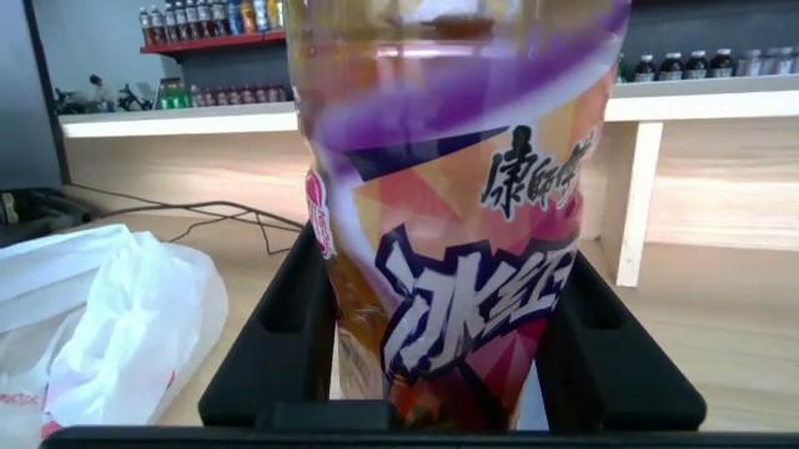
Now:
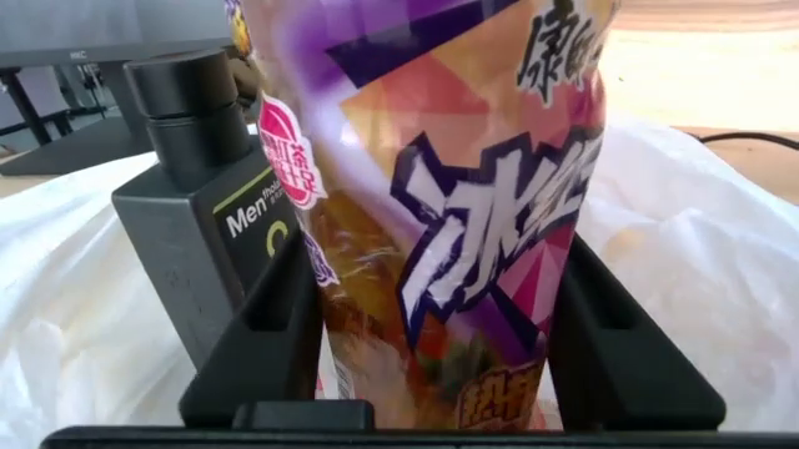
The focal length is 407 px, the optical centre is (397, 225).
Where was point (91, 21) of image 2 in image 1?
out of view
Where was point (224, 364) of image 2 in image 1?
on the gripper
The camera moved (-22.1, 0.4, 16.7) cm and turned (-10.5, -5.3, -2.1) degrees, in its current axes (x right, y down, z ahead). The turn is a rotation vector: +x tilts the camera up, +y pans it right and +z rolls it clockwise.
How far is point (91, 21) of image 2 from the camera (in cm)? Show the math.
In image 1: out of view, so can't triangulate
Estimated depth ≈ 41.2 cm
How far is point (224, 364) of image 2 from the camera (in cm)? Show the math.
In image 1: it moves with the camera, so can't triangulate
Estimated depth ≈ 7.1 cm
